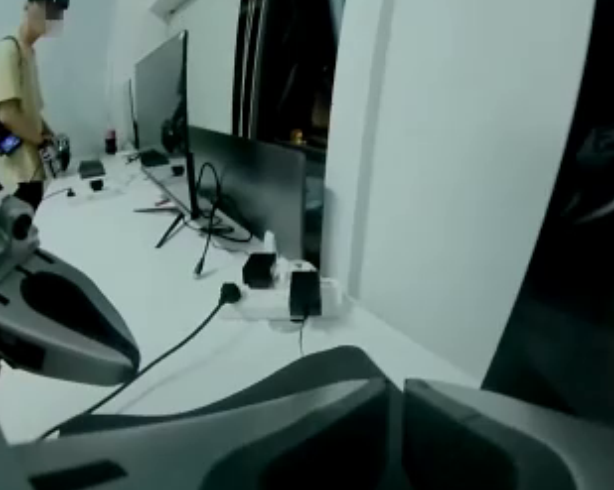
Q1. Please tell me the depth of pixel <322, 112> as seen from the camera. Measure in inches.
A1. 41.4 in

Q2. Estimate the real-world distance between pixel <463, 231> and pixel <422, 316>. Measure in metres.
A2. 0.190 m

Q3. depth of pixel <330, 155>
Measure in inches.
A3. 23.7 in

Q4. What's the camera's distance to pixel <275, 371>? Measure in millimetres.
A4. 418 mm

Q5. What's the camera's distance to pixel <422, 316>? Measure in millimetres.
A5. 519 mm

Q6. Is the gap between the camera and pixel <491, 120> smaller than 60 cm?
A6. Yes

